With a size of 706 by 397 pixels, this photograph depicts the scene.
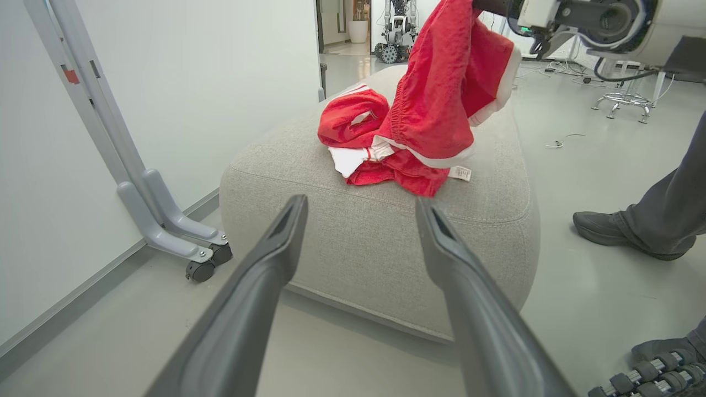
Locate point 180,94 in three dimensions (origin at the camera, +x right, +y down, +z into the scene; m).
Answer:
(-0.468, -0.255, 0.711)

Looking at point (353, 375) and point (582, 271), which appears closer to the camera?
point (353, 375)

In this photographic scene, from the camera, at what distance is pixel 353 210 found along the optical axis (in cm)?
39.6

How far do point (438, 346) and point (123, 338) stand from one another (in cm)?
65.6

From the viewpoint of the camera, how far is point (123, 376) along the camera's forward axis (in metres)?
0.48

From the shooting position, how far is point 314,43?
127.9cm

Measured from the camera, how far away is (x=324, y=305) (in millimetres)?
612

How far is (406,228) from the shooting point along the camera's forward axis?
1.219 ft

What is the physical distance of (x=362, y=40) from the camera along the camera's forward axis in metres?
4.86

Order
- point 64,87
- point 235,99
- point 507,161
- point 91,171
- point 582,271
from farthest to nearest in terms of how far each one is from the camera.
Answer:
point 235,99, point 582,271, point 91,171, point 64,87, point 507,161

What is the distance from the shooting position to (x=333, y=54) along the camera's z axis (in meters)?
4.20

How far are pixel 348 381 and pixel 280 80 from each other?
1049 mm

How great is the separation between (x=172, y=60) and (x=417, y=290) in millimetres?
787

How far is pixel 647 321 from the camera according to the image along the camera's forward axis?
0.54 meters

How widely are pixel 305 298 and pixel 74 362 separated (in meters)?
0.47

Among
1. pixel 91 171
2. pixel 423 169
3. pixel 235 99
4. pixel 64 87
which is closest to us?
pixel 423 169

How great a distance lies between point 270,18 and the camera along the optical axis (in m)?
0.98

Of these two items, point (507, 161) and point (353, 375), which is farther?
point (353, 375)

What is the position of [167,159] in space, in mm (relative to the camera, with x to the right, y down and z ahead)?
(-500, -79, 710)

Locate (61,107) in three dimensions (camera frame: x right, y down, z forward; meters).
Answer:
(-0.565, -0.157, 0.487)

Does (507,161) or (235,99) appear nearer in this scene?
(507,161)

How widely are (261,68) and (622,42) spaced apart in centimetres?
101.2

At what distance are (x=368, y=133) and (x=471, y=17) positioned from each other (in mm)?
201
